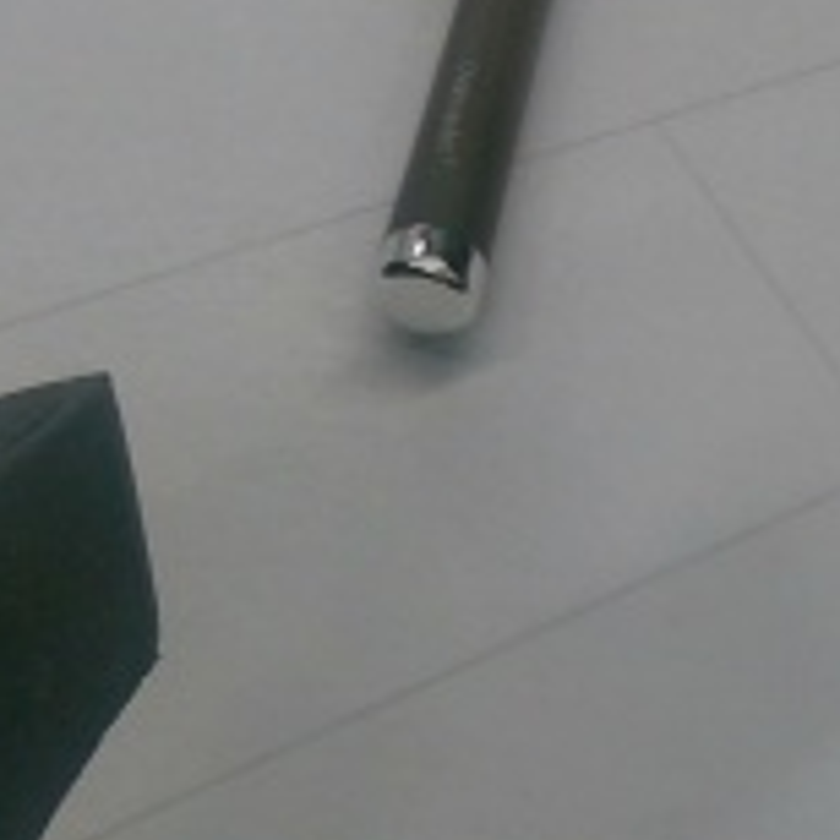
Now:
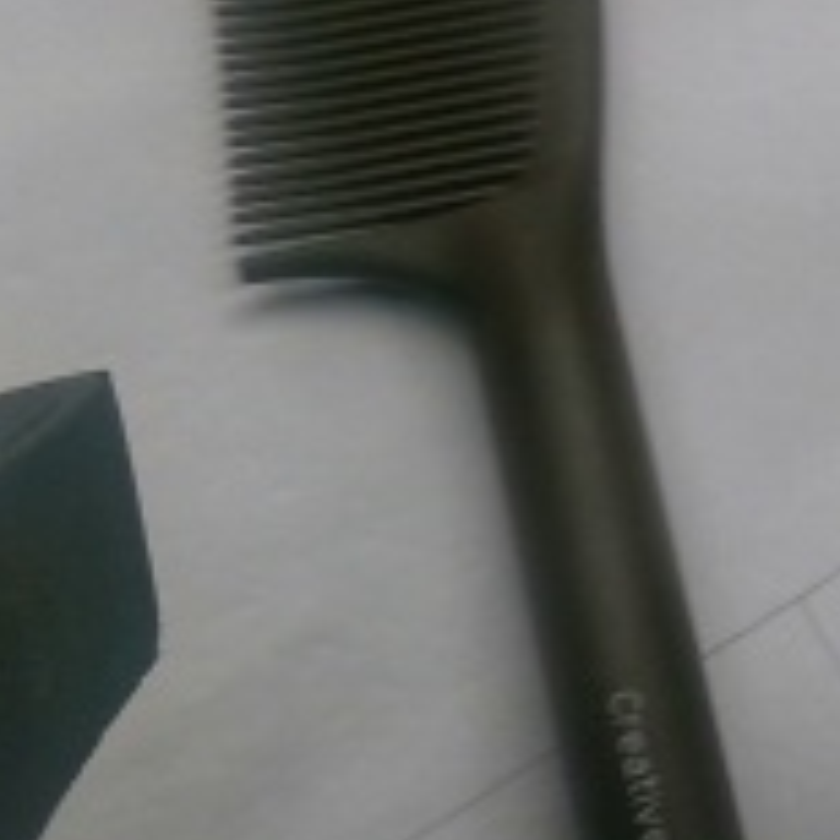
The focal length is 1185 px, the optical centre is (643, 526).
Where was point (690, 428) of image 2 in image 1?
[596, 36]
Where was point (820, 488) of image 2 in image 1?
[673, 71]
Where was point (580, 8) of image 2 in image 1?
out of view
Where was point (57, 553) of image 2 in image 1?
on the gripper
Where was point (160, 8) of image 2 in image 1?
out of view
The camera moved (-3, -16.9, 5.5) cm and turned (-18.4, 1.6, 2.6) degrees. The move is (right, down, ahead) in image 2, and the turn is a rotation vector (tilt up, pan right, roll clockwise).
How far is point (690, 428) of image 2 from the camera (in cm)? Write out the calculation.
Match in image 1: (596, 36)
Lens distortion: small
With the camera's turn undone = (596, 36) rotated by (18.4, -1.6, -2.6) degrees = (511, -496)
Shift in y = -496 − 428 = -924 px
Pixels from centre = -496 − 526 = -1022 px
Depth = (focal length × move down − pixels from centre × move ahead) / shift = (1185 × (-16.9) − (-1022) × 5.5) / (-924) = (-20026.5 − (-5621)) / (-924) = -14405.5 / (-924) = 15.6 cm
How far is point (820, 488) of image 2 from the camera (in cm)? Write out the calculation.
Match in image 1: (673, 71)
Lens distortion: small
With the camera's turn undone = (673, 71) rotated by (18.4, -1.6, -2.6) degrees = (608, -448)
Shift in y = -448 − 488 = -936 px
Pixels from centre = -448 − 526 = -974 px
Depth = (focal length × move down − pixels from centre × move ahead) / shift = (1185 × (-16.9) − (-974) × 5.5) / (-936) = (-20026.5 − (-5357)) / (-936) = -14669.5 / (-936) = 15.7 cm
